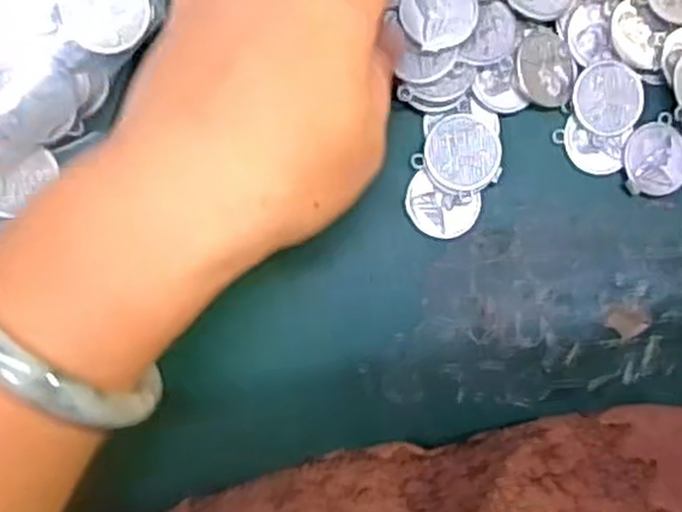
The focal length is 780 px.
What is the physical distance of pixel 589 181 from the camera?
12.24 inches

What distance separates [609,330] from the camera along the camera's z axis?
308 mm

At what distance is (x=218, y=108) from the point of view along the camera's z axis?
0.228 m

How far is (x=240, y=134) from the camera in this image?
225 mm

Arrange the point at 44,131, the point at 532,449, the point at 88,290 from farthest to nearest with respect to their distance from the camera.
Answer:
the point at 44,131 > the point at 532,449 > the point at 88,290

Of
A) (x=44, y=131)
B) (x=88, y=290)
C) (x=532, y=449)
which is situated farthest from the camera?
(x=44, y=131)

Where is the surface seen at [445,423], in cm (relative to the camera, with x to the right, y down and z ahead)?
(4.2, 6.7, 30.8)

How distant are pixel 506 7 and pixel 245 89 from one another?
0.126m

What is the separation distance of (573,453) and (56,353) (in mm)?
150

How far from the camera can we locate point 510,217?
31.1 cm

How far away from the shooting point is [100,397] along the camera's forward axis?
0.224 metres

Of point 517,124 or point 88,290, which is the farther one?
point 517,124

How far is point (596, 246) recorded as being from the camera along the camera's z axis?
0.310 meters

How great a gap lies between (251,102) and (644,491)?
0.159 meters

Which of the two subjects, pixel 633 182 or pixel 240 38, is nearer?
pixel 240 38

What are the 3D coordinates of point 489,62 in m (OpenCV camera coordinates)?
(0.057, -0.074, 0.300)

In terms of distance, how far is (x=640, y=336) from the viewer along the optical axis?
1.008 feet

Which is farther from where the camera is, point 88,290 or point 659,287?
point 659,287

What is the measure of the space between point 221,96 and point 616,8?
0.558ft

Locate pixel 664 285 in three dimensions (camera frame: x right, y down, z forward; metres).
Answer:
(0.134, 0.012, 0.307)

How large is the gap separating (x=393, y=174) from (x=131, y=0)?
10.7 centimetres

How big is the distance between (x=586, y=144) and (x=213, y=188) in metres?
0.161

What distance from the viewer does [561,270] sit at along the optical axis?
1.018ft
